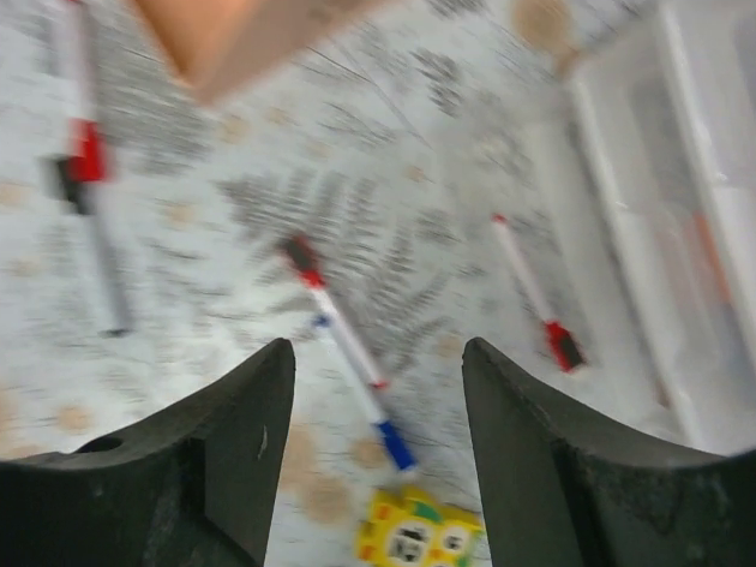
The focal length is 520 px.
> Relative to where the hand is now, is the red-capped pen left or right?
right
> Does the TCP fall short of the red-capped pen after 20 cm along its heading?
nope
